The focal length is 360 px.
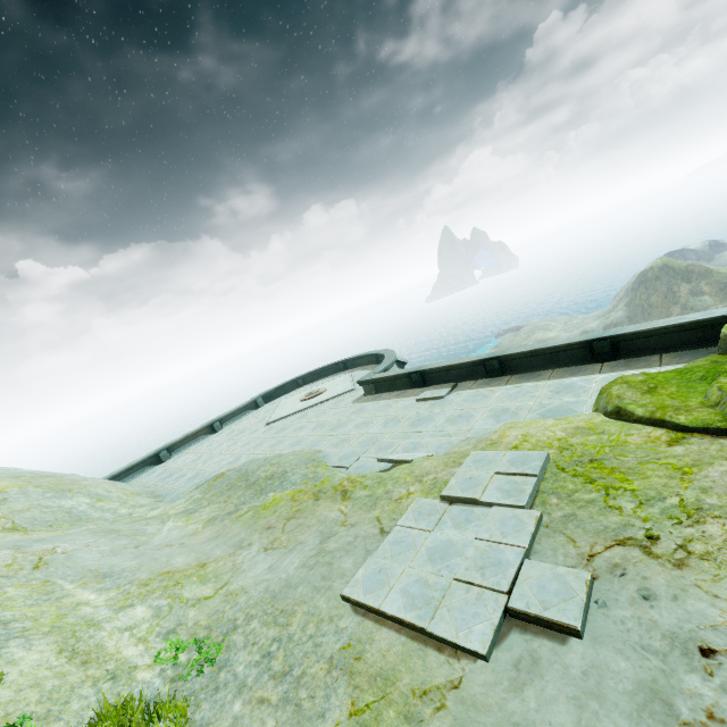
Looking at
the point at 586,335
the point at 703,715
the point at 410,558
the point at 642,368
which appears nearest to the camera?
the point at 703,715

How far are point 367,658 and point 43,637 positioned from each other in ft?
17.1

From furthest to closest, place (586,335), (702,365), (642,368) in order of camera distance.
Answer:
(586,335), (642,368), (702,365)

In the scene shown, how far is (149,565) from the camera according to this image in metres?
8.20

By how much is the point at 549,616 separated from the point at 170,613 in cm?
621

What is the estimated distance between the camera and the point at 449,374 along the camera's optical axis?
1580 centimetres

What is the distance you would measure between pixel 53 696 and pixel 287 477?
6.70m

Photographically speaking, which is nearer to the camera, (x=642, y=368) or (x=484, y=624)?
(x=484, y=624)

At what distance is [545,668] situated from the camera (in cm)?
378

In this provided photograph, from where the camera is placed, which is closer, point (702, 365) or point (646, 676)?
point (646, 676)

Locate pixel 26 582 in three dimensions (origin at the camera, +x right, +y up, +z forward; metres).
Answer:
(-6.71, -4.36, 7.25)

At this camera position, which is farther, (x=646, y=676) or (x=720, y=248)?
(x=720, y=248)

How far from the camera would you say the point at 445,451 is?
9.00 metres

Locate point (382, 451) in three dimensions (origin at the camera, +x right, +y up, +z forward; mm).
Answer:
(594, -2789, 11516)

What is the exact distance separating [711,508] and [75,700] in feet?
29.1

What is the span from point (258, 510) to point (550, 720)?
7952 millimetres

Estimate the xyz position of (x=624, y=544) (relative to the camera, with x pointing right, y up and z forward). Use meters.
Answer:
(3.41, -2.37, 4.75)

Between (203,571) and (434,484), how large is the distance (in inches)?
202

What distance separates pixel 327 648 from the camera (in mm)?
4930

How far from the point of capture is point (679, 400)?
6.98 m

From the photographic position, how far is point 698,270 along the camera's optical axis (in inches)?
1499

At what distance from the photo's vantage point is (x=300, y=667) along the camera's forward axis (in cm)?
479

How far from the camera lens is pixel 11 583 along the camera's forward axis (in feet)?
23.3
